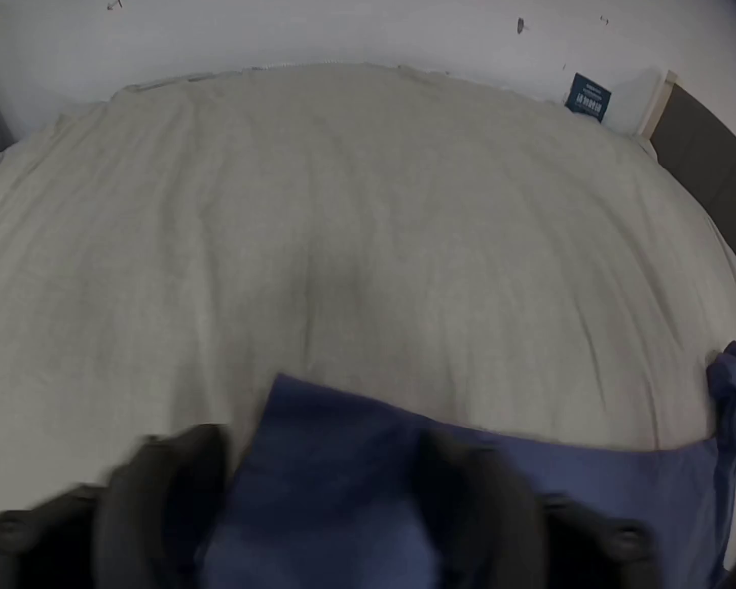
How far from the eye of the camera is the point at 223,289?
140 millimetres

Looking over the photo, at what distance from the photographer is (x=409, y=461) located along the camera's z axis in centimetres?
11.4

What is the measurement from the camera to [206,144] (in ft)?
0.751

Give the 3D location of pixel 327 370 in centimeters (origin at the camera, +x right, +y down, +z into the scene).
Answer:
(-1.8, 3.4, 12.6)

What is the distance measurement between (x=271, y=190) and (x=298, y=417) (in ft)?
0.510

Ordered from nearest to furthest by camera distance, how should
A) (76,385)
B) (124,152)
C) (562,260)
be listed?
(76,385)
(562,260)
(124,152)

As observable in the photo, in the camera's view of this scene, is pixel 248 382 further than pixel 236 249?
No

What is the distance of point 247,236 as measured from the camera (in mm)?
163

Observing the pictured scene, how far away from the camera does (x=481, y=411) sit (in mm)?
125

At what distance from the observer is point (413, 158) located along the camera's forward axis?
0.237 m

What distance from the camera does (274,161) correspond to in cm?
21.3

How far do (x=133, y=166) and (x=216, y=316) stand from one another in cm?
22.5

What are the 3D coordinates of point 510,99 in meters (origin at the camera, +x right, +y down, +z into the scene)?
(0.309, -0.395, 0.467)

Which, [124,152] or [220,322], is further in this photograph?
[124,152]

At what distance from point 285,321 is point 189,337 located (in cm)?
5.0

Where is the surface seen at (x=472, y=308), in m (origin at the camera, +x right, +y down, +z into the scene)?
(0.059, 0.008, 0.156)

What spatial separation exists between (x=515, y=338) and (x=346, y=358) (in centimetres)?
9.5

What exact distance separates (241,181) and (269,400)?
0.165 m

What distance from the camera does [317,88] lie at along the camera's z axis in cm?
34.3

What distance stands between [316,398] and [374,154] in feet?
0.676

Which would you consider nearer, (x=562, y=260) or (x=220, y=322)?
(x=220, y=322)

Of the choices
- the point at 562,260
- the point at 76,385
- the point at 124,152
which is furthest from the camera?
the point at 124,152

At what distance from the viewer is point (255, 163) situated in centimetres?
21.0
